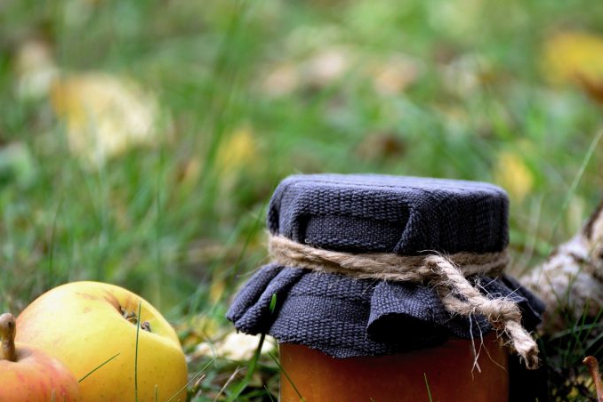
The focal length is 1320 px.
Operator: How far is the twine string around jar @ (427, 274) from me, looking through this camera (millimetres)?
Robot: approx. 440 mm
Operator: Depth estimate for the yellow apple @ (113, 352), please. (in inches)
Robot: approx. 17.9 in
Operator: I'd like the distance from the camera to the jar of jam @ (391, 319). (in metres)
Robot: approx. 0.428 m
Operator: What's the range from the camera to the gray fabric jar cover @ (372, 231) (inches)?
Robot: approx. 17.2 in
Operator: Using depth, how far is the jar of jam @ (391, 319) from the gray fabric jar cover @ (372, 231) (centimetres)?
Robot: approx. 3.1 cm
